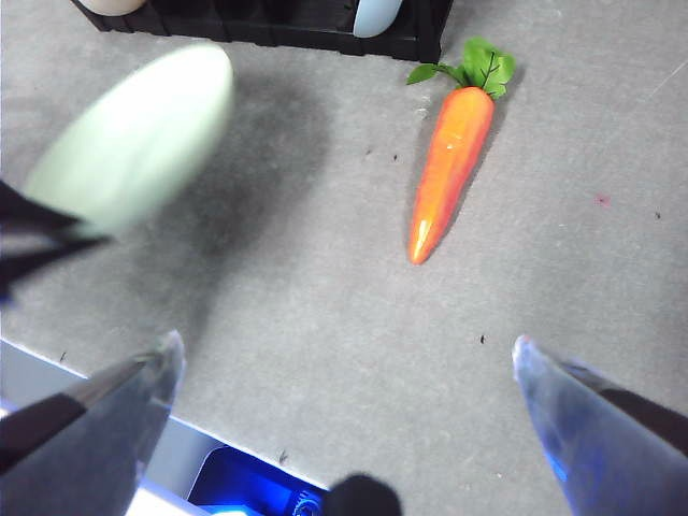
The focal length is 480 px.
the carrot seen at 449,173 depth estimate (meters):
0.355
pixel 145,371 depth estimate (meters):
0.108
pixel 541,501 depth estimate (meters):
0.297
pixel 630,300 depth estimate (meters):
0.323
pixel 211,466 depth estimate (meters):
0.968
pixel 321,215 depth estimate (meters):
0.401
